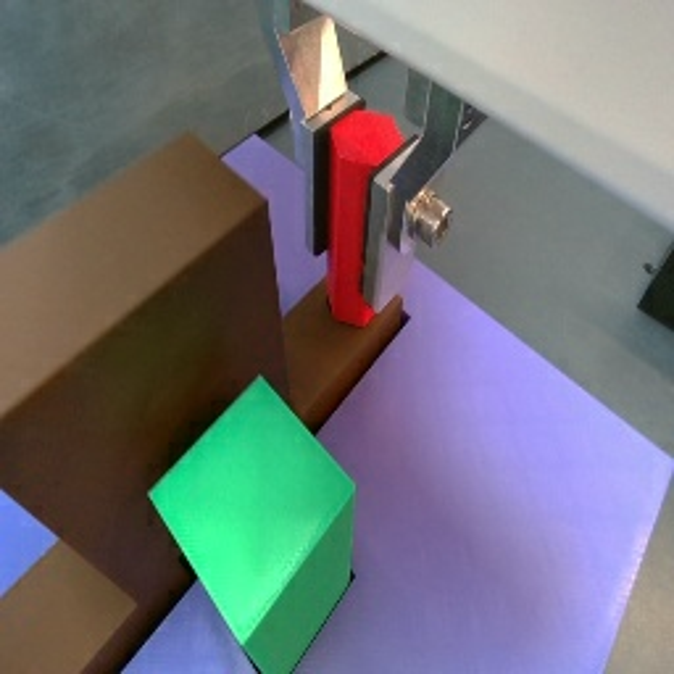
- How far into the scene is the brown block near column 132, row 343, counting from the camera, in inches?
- 3 inches.
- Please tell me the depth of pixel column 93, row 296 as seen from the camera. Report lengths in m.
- 0.07 meters.
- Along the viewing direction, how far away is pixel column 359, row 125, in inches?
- 5 inches.
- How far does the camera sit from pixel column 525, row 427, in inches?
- 6 inches.
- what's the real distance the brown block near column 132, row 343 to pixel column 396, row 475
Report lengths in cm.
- 10 centimeters.
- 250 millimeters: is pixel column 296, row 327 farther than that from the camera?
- No.
